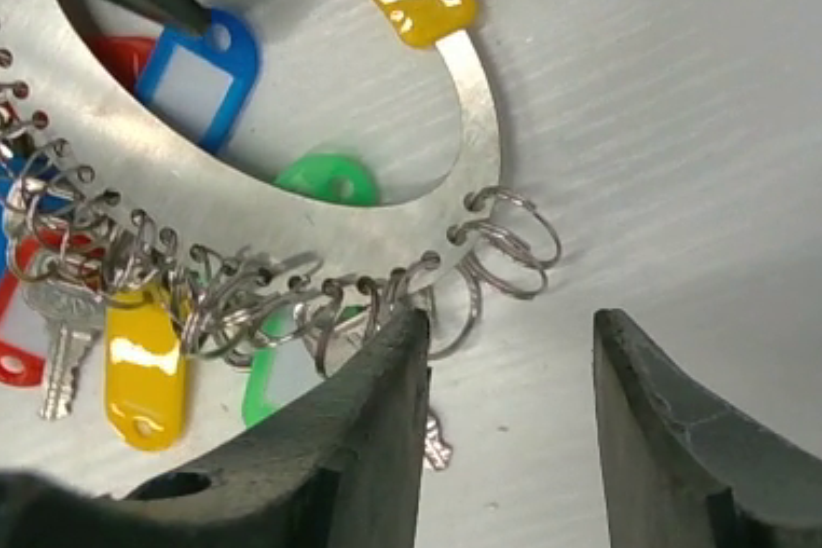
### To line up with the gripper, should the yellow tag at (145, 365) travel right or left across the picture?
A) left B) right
B

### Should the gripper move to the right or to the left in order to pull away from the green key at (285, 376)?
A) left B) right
B

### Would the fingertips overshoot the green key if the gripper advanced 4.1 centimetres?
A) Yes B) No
A

